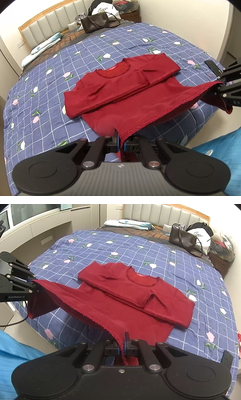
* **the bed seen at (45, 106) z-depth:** 18 inches
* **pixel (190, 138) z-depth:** 13 inches
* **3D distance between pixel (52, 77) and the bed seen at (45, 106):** 8 inches
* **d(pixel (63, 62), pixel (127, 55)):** 17 inches
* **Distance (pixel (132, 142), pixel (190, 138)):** 13 inches
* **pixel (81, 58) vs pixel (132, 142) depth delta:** 21 inches
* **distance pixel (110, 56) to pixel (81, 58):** 8 inches
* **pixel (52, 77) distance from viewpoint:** 23 inches
